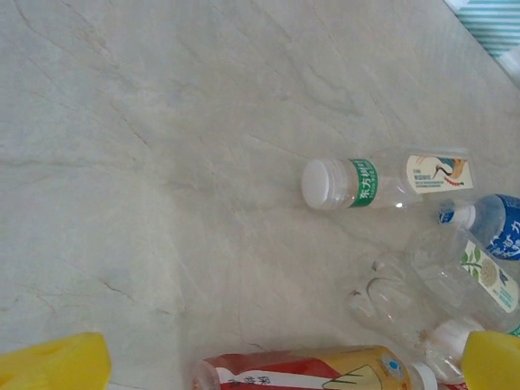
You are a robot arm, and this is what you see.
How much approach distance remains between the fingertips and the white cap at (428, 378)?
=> 120 mm.
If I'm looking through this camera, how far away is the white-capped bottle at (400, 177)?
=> 281 mm.
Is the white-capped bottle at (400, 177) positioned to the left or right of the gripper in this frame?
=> Right.
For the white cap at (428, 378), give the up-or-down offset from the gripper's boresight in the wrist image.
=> 158 mm down.
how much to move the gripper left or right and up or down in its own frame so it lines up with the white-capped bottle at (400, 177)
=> 94 mm right, 23 mm down.
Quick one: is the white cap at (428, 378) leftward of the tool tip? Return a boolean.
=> False
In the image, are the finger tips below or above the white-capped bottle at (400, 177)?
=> Below.
